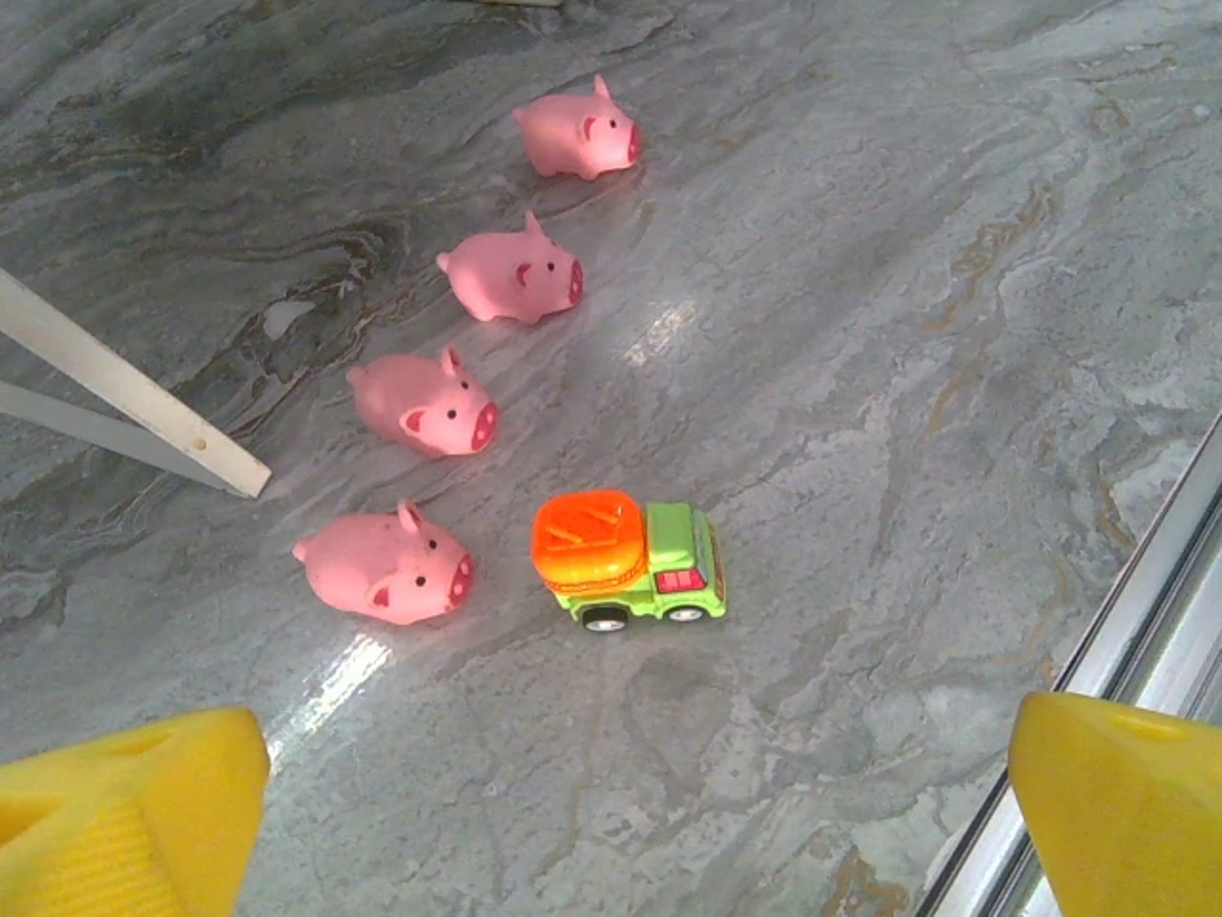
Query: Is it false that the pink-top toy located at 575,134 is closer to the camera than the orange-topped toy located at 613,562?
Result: yes
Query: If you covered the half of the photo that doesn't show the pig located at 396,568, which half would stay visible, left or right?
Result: left
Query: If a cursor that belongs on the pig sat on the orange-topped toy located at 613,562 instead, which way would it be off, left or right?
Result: right
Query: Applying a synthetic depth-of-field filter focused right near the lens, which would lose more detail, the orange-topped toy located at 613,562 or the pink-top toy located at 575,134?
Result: the pink-top toy
